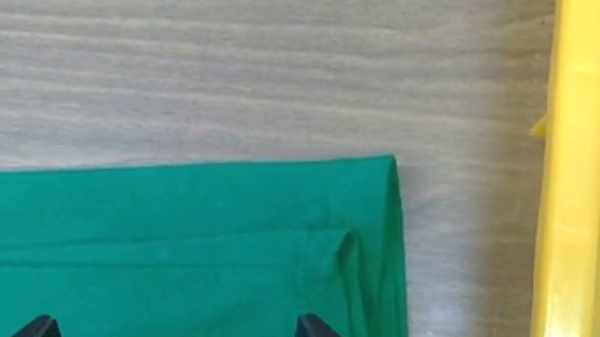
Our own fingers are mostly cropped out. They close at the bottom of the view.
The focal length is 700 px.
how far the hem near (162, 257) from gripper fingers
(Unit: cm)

Distance is 10.4 centimetres.

